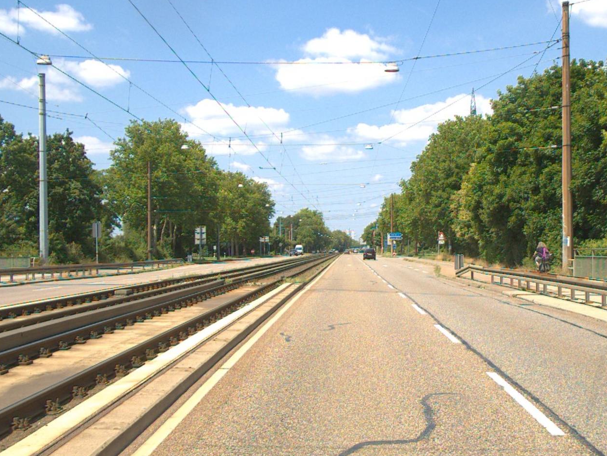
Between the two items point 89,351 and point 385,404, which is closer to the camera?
point 385,404

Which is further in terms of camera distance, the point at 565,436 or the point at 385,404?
the point at 385,404

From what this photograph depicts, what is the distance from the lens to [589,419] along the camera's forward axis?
6.83 meters

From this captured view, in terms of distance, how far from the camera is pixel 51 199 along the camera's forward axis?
207ft

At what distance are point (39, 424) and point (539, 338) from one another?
8.59 m

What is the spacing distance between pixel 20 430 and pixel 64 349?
5342 mm

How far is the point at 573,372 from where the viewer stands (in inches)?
366

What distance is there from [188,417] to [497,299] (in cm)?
1684

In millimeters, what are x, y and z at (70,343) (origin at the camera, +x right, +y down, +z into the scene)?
(-3540, 1677, 12194)

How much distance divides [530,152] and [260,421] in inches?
1468

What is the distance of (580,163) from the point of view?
34.9 metres

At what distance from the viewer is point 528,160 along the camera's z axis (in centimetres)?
4439

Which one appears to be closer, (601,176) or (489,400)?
(489,400)

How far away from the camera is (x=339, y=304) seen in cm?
1995

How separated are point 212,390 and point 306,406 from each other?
52.7 inches

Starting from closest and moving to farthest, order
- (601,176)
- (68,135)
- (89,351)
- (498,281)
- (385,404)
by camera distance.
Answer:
1. (385,404)
2. (89,351)
3. (498,281)
4. (601,176)
5. (68,135)

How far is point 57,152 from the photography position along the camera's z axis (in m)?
63.5

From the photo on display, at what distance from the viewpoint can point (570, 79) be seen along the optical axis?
143 ft

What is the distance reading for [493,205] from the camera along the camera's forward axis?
44848 millimetres

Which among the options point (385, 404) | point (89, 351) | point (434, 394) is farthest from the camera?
point (89, 351)

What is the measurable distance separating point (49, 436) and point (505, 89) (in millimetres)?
50830

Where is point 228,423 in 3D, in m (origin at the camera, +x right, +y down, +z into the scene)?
(-0.63, 1.59, 6.74)

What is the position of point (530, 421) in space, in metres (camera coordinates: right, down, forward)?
(2.00, 1.62, 6.74)
